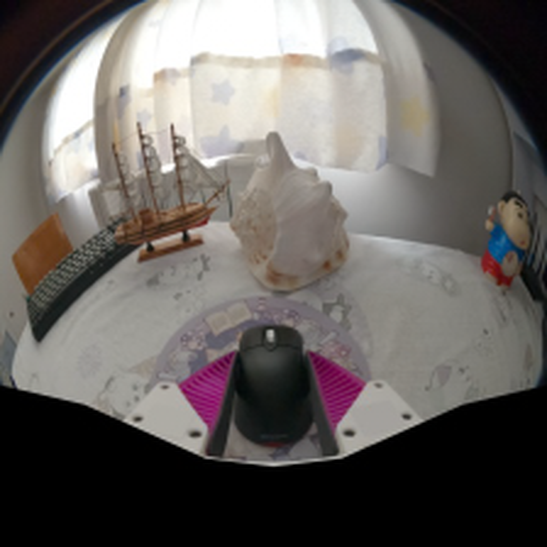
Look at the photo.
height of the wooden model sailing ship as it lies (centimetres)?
Its top is 19.3 centimetres up.
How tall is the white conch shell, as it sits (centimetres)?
Its top is 15.4 centimetres up.
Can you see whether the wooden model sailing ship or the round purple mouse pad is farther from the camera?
The wooden model sailing ship is further away.
